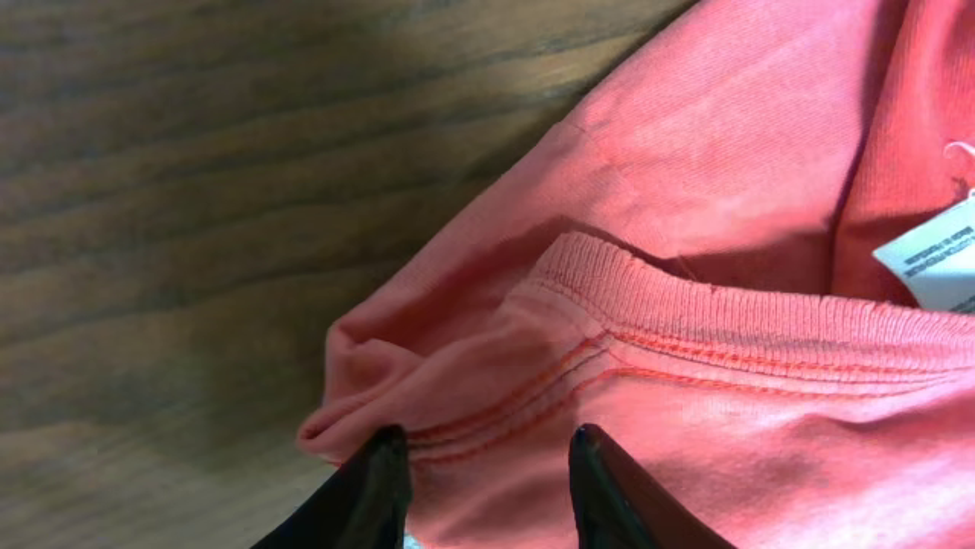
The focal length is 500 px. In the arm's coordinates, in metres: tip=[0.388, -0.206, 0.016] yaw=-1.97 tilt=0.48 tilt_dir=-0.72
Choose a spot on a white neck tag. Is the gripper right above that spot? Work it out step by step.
White neck tag: pixel (930, 256)
Going straight down, the gripper lands at: (484, 447)
Error right in the picture ≈ 0.095 m
Error up in the picture ≈ 0.039 m
Picture right, in the arm's axes = (cos(yaw), sin(yaw)) = (cos(-1.97), sin(-1.97)) = (-0.389, -0.921)
Picture up, in the arm's axes = (-sin(yaw), cos(yaw)) = (0.921, -0.389)
Move = error right × picture right + error up × picture up = 0.095 × (-0.389, -0.921) + 0.039 × (0.921, -0.389) = (-0.001, -0.103) m
New position = tip + move = (0.388, -0.206) + (-0.001, -0.103) = (0.387, -0.309) m
Length of the move = √((-0.001)² + (-0.103)²) = 0.103 m
Lined up (within 0.02 m)? 0.103 ≥ 0.02, so no
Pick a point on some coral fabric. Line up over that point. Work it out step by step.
Coral fabric: pixel (651, 296)
Going straight down, the gripper lands at: (484, 447)
Error right in the picture ≈ 0.034 m
Error up in the picture ≈ 0.030 m
Picture right, in the arm's axes = (cos(yaw), sin(yaw)) = (cos(-1.97), sin(-1.97)) = (-0.389, -0.921)
Picture up, in the arm's axes = (-sin(yaw), cos(yaw)) = (0.921, -0.389)
Move = error right × picture right + error up × picture up = 0.034 × (-0.389, -0.921) + 0.030 × (0.921, -0.389) = (0.014, -0.043) m
New position = tip + move = (0.388, -0.206) + (0.014, -0.043) = (0.402, -0.249) m
Length of the move = √(0.014² + (-0.043)²) = 0.045 m
Lined up before the move (within 0.02 m)? 0.045 ≥ 0.02, so no
